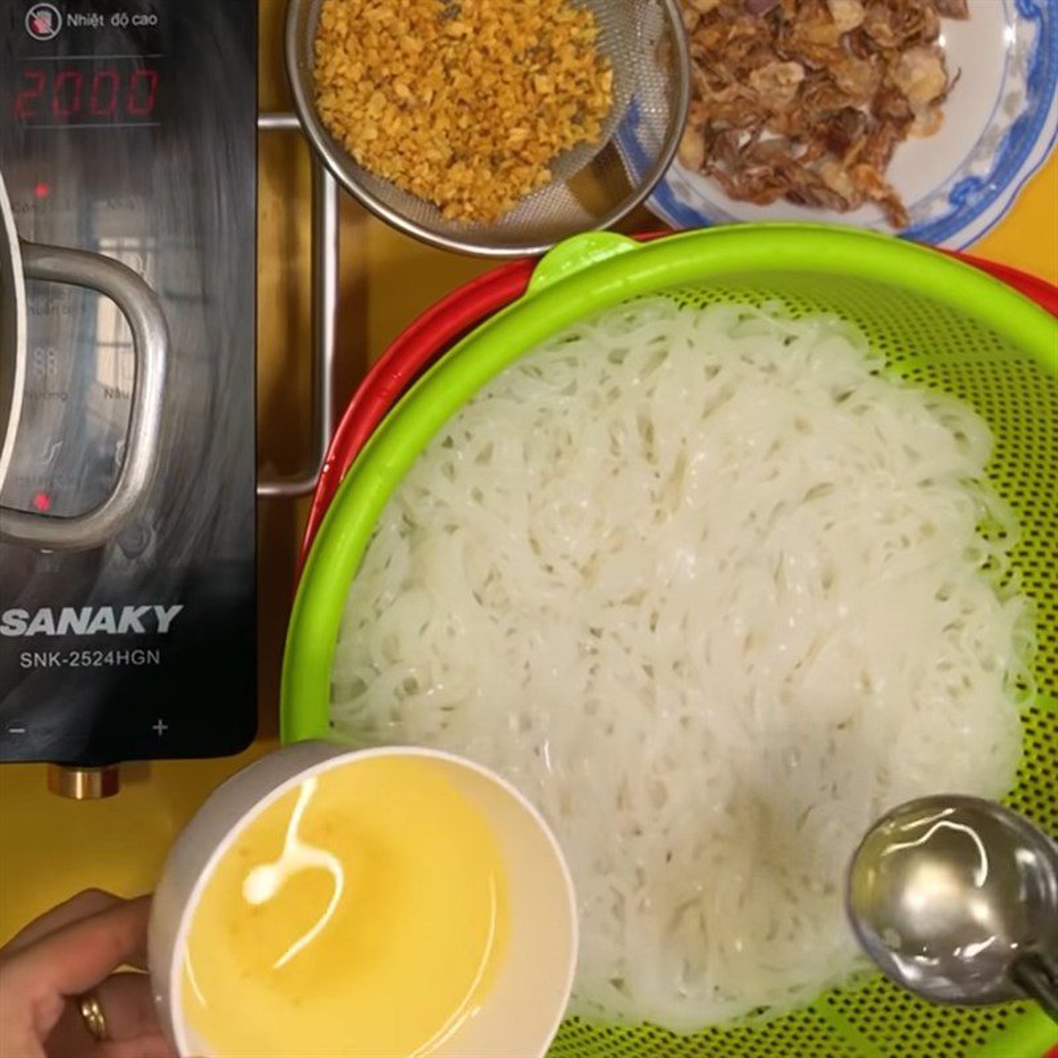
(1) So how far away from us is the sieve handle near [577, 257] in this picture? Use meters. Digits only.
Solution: 0.690
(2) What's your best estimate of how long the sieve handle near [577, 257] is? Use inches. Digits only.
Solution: 1.5
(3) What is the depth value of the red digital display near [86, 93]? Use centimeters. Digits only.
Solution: 76.0
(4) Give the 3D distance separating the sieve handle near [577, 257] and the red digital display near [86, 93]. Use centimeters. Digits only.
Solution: 21.3
